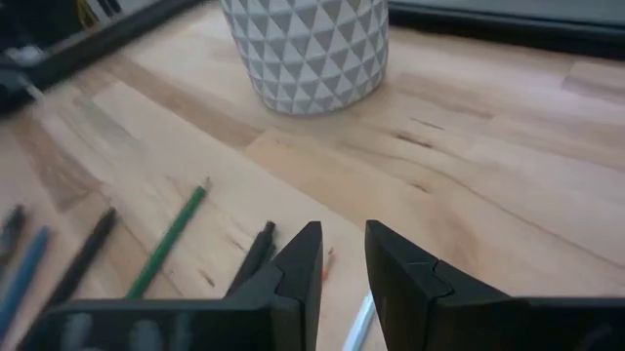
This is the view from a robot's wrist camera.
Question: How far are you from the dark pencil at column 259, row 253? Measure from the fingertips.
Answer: around 9.5 centimetres

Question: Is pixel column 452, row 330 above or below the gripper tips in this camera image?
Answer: below

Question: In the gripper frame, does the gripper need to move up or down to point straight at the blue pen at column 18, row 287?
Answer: down

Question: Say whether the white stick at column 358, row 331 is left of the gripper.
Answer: no

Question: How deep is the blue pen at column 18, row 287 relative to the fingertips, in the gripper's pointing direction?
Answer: around 7.7 centimetres

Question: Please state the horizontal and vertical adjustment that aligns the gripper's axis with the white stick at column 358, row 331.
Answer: right: 1.2 centimetres, down: 7.0 centimetres

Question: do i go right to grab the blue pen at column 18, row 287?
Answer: no

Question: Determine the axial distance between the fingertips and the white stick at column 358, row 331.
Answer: around 2.2 centimetres

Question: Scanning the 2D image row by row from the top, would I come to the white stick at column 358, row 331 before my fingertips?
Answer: no

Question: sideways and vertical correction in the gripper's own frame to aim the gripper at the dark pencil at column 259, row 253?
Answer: left: 4.3 centimetres, down: 5.4 centimetres

